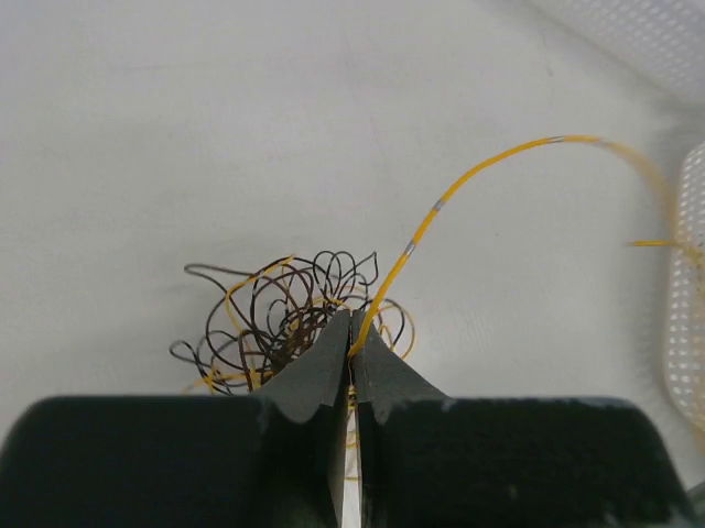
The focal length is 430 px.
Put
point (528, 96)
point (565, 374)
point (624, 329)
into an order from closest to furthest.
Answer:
1. point (565, 374)
2. point (624, 329)
3. point (528, 96)

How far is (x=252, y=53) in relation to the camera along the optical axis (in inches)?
13.91

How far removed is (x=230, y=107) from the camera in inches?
13.30

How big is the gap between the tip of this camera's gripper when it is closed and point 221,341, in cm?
17.1

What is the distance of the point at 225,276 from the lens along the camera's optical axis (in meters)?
0.309

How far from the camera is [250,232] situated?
320 millimetres

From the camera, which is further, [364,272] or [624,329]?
[624,329]

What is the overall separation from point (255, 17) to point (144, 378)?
0.988 ft

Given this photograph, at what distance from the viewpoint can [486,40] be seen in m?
0.425

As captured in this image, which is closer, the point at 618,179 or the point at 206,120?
the point at 206,120

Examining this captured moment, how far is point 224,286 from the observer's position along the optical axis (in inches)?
12.10

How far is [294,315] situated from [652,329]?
343 mm

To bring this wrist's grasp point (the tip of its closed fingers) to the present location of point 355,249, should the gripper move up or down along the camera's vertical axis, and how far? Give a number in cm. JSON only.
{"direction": "up", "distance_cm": 3.8}

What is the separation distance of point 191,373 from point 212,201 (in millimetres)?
122

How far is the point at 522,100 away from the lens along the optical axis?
0.419m

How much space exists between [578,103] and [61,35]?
1.532 feet

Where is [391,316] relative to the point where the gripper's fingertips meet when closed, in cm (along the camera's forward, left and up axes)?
(18.4, -4.2, -1.4)

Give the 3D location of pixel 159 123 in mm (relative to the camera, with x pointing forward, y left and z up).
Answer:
(320, 132, 113)

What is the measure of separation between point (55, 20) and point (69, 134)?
9.1 centimetres

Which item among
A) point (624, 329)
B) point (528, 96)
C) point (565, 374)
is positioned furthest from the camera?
point (528, 96)

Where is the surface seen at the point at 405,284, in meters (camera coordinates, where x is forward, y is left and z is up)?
(0.342, -0.053, -0.006)

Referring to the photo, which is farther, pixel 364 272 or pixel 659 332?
pixel 659 332

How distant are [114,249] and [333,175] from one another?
16.8cm

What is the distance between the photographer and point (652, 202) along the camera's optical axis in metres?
0.434

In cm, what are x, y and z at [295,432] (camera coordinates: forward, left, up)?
(4.4, 0.4, -1.6)

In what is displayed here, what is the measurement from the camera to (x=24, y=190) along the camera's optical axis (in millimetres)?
288

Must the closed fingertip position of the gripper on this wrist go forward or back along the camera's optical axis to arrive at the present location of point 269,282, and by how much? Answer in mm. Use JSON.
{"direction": "forward", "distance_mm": 166}
